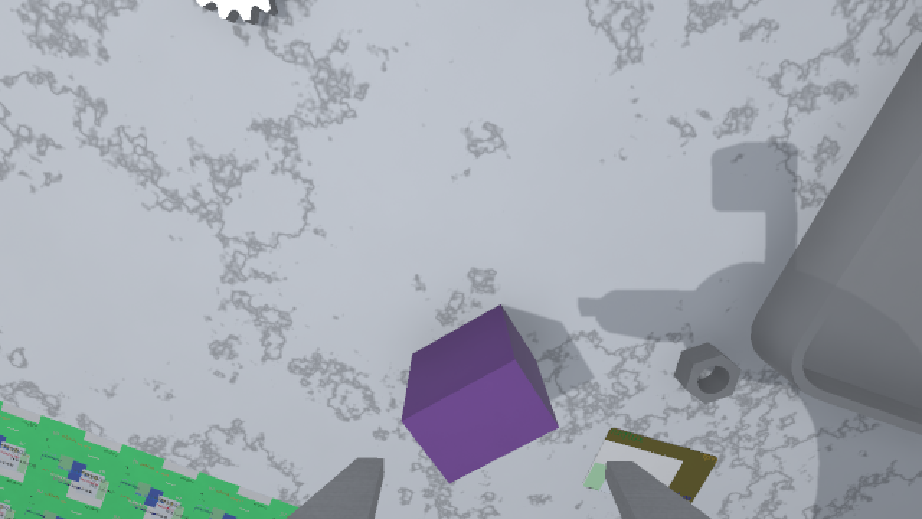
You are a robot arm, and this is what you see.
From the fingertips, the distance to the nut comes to 25 centimeters.
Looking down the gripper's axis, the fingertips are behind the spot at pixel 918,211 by 18 centimeters.
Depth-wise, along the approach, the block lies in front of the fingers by 11 centimeters.
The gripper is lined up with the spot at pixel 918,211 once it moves 27 centimeters right and 4 centimeters up.
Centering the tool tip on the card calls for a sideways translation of 13 centimeters right.
